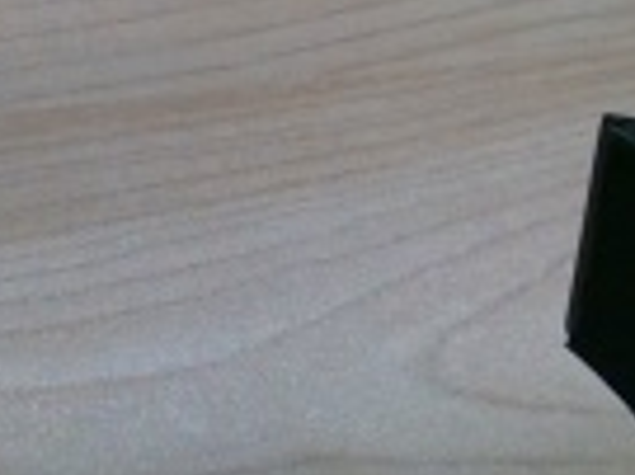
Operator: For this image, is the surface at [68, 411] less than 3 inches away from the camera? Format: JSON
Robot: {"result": false}
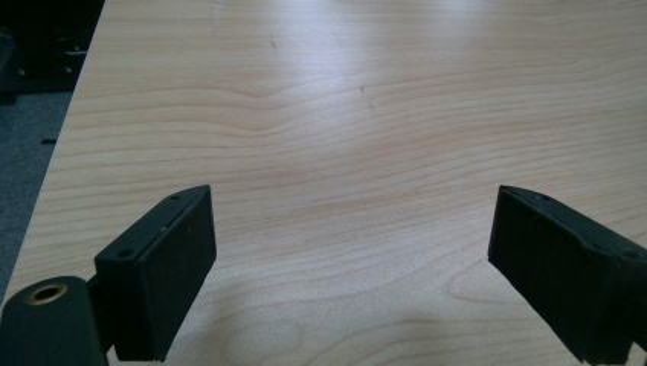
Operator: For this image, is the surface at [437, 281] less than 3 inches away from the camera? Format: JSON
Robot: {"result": false}
